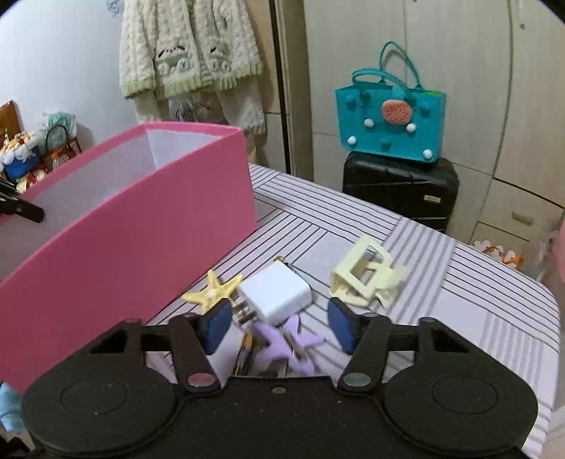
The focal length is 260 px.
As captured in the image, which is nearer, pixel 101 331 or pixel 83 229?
pixel 83 229

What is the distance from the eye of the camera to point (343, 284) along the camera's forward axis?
8.20 inches

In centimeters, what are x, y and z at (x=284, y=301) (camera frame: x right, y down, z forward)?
(0.5, 4.1, 18.9)

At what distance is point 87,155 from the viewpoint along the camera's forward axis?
0.860ft

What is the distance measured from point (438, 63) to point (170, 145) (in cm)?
81.6

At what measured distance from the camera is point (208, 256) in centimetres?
23.8

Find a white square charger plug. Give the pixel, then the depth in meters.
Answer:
(277,294), 0.194 meters

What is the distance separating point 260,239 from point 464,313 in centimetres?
21.6

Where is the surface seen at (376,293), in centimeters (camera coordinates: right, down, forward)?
(7.7, 3.8, 19.3)

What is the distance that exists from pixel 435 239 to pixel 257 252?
0.196 m

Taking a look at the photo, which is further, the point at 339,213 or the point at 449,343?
the point at 339,213

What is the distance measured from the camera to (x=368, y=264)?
206mm

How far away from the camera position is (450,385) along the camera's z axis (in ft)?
0.154

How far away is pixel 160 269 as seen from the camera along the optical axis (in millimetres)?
195

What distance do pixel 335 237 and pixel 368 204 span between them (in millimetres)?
78

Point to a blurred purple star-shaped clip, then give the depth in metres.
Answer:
(282, 344), 0.174 metres

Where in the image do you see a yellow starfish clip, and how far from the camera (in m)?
(213, 291), 0.217 m

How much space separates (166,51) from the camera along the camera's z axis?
2.260ft

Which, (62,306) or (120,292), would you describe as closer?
(62,306)

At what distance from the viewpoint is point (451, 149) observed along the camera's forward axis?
0.708 meters
